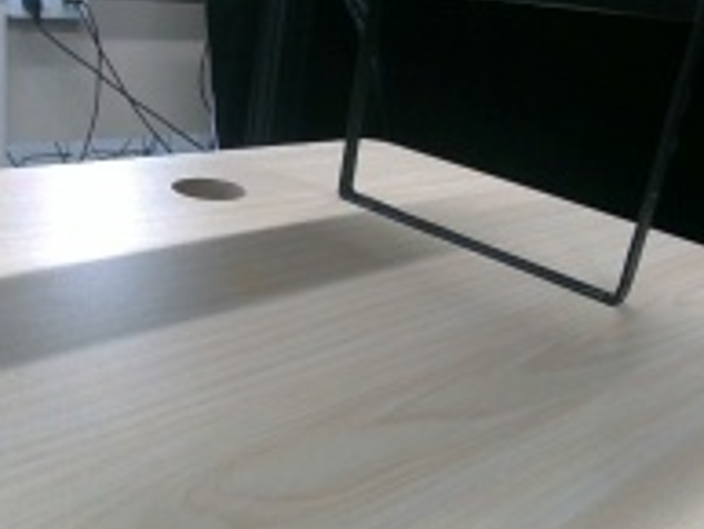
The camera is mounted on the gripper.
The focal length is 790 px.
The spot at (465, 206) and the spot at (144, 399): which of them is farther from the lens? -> The farther one is the spot at (465, 206).
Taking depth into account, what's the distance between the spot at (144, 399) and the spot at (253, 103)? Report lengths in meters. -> I get 1.392 m.
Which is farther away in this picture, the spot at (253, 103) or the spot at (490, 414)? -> Looks like the spot at (253, 103).
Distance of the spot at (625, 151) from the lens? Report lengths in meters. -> Somewhere near 1.170 m.
